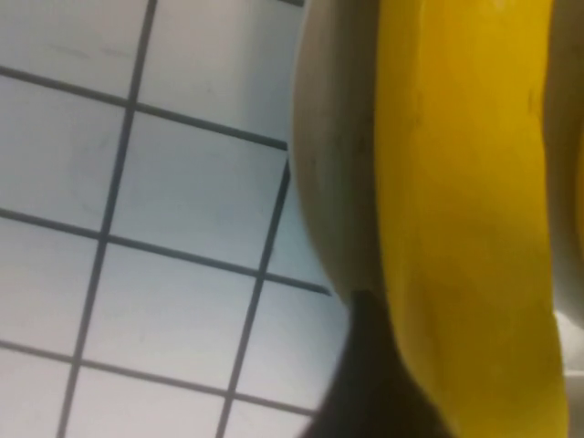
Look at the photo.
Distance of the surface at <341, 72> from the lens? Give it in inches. 6.2
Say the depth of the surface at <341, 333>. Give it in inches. 7.1
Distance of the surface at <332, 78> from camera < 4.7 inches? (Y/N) N
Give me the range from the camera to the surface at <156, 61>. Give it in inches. 6.5
